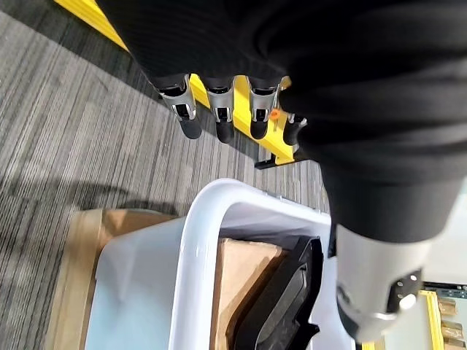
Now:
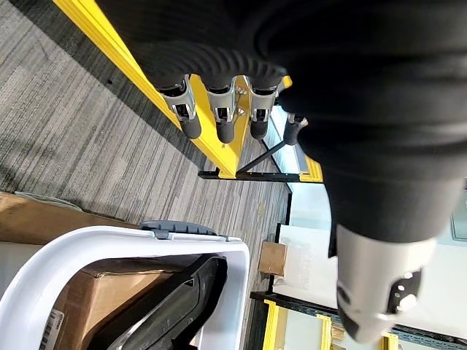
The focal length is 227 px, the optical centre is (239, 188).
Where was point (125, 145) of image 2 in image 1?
[187, 152]
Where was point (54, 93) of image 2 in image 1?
[120, 119]
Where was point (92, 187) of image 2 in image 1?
[169, 195]
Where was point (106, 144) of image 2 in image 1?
[171, 155]
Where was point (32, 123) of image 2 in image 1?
[110, 149]
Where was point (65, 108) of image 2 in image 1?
[131, 130]
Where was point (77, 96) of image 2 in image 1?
[138, 117]
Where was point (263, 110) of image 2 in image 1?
on the gripper
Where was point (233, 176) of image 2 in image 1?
[291, 159]
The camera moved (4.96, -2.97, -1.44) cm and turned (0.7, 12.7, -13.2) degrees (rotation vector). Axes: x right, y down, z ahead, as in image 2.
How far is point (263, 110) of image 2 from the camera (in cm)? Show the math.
Same point in image 1: it moves with the camera, so can't triangulate
Depth ≈ 16.0 cm
